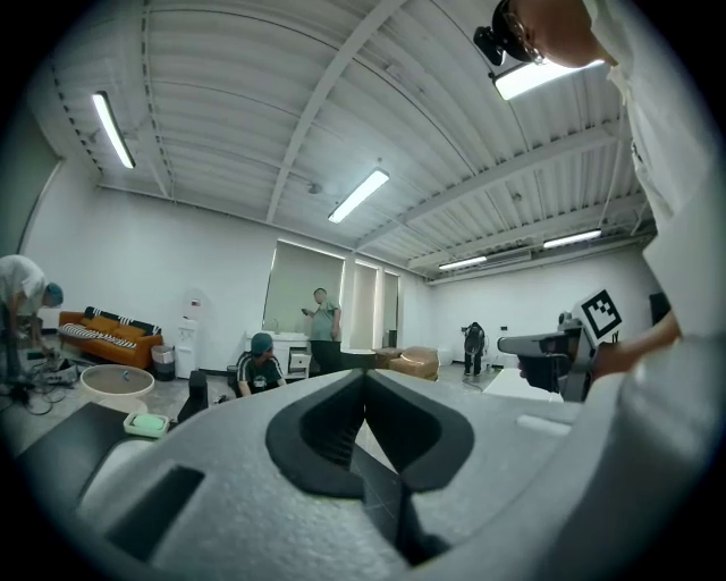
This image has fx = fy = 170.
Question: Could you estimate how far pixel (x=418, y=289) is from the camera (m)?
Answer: 5.17

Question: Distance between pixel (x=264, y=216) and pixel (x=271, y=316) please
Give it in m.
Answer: 1.82

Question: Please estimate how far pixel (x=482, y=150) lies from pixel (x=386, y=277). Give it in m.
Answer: 3.70

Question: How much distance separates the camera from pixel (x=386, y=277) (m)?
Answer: 4.77

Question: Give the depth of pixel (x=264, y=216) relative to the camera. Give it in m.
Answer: 2.71

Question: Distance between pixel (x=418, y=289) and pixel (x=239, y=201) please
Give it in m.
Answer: 4.97

